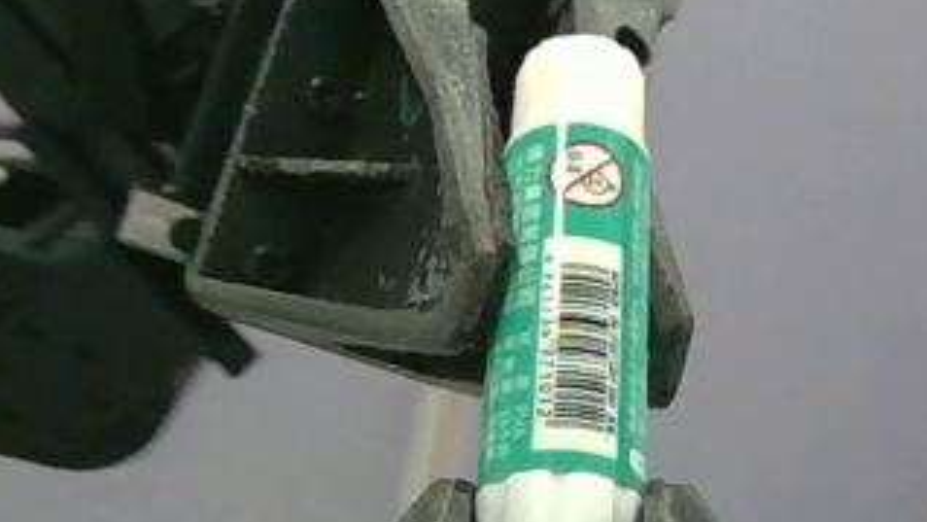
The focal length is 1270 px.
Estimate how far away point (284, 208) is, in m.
0.209
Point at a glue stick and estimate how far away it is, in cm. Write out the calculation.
Location: (564, 380)
Opposite edges: (496, 328), (647, 335)
Size in the image = √((647 − 496)² + (335 − 328)²) = 151 px
True size ≈ 1.8 cm
Depth = focal length × true size ÷ size in the image = 1270 × 1.8 ÷ 151 = 15.1 cm
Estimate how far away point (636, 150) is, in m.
0.163
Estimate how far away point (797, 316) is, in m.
0.826
